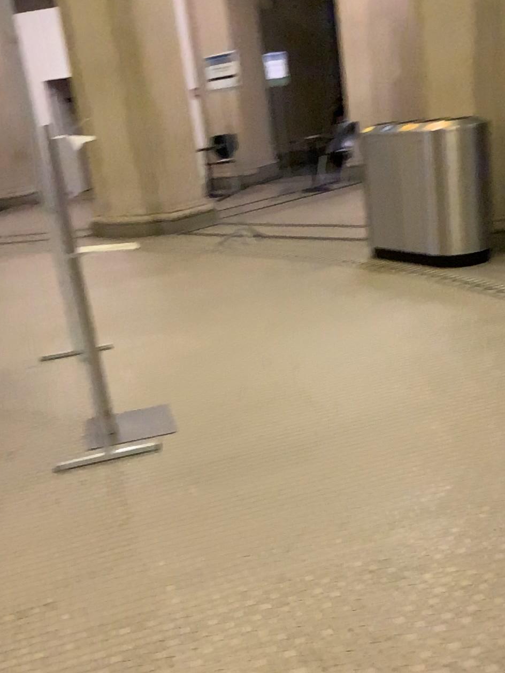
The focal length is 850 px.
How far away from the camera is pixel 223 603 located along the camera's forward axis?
7.99 feet

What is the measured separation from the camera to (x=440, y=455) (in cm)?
320

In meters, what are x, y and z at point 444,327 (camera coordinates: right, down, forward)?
(1.10, -0.05, 4.83)

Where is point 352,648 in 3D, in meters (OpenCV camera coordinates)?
(0.26, 0.81, 2.15)

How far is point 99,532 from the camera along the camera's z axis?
9.76 feet

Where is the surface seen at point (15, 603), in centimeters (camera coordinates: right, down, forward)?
(-72, 81, 259)

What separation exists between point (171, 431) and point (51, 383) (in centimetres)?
124

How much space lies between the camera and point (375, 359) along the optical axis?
4430 millimetres

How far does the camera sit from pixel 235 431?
3708 mm

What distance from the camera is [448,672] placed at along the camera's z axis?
2.00 m

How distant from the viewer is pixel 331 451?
3.37 metres

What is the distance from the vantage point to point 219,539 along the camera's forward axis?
2.81 meters

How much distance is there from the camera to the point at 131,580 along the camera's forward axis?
8.64 ft
